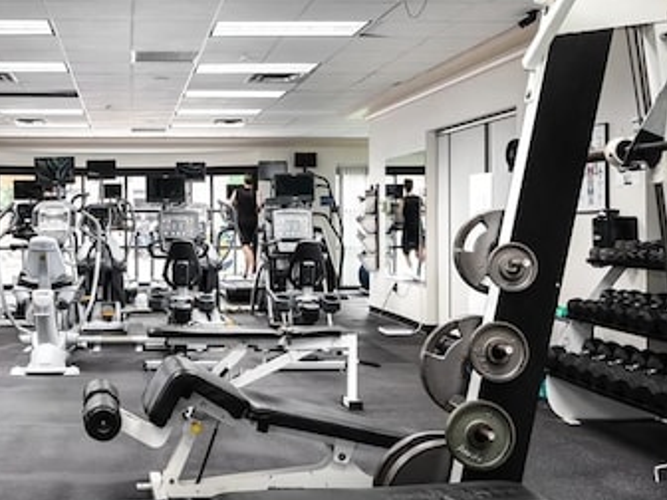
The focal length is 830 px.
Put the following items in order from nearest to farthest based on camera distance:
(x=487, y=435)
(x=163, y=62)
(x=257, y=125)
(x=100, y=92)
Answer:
1. (x=487, y=435)
2. (x=163, y=62)
3. (x=100, y=92)
4. (x=257, y=125)

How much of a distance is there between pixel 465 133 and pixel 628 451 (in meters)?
4.39

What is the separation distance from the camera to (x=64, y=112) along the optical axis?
33.7ft

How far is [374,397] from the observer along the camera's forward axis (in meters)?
5.71

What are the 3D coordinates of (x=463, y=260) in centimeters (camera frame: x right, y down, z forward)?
(46, 4, 303)

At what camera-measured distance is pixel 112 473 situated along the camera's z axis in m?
3.77

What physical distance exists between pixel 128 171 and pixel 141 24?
27.1 feet

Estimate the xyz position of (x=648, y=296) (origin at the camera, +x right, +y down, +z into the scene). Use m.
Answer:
(1.66, 0.24, 4.66)

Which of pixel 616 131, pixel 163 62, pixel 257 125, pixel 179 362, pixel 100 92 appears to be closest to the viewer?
pixel 179 362

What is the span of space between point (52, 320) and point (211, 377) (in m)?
3.75

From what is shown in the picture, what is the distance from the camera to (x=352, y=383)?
5207 mm

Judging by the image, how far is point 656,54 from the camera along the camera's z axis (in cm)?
270

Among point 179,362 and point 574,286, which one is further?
point 574,286

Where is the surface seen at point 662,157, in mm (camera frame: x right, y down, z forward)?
(961, -277, 2563)

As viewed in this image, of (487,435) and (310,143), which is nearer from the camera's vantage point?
(487,435)

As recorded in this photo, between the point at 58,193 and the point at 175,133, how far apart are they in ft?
16.7

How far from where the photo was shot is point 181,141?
1388 cm

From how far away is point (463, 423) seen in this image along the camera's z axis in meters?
2.56

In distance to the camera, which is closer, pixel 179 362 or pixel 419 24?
pixel 179 362

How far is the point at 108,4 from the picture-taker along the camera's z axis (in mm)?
5303

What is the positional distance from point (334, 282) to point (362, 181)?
3742 mm

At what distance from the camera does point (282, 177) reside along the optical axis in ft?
28.2

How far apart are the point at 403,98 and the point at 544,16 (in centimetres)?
685
